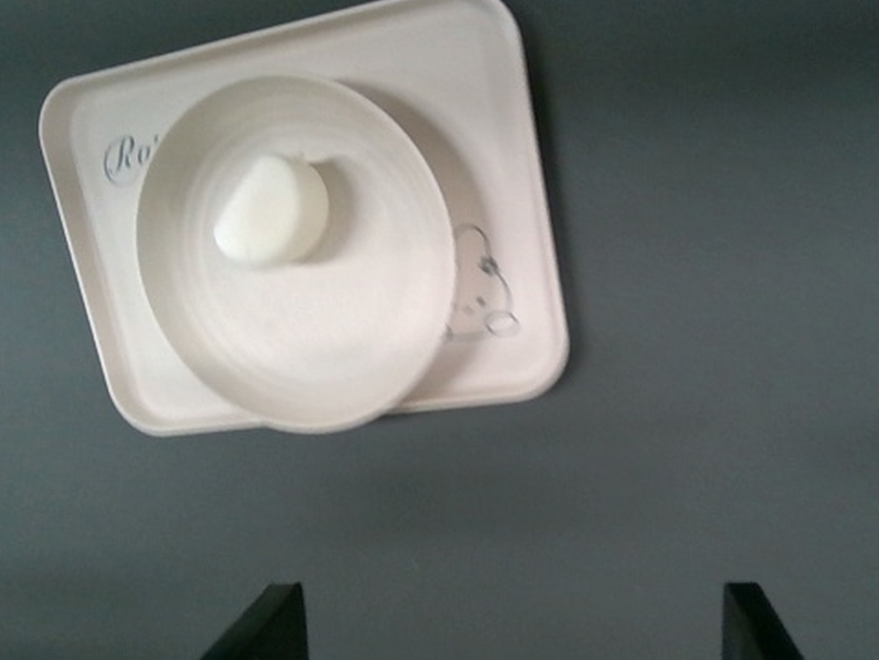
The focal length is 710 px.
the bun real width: 1.9 inches
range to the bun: 14.4 inches
